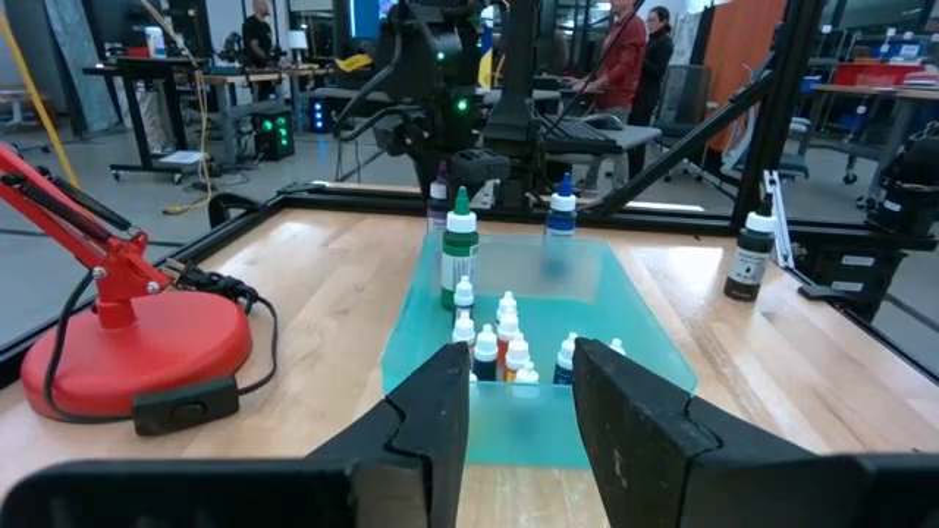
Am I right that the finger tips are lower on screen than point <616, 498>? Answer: no
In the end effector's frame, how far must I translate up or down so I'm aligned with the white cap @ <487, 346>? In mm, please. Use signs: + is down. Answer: 121
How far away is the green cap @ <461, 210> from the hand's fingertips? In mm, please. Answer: 339
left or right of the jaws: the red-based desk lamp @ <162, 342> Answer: left
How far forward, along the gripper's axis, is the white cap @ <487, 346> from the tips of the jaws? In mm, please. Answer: 219
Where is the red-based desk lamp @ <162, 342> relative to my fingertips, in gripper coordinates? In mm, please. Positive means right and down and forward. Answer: -249, 120, 222
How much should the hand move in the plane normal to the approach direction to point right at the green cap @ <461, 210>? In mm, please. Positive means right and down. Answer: -22, 44
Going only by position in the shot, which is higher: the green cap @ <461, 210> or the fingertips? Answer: the green cap @ <461, 210>
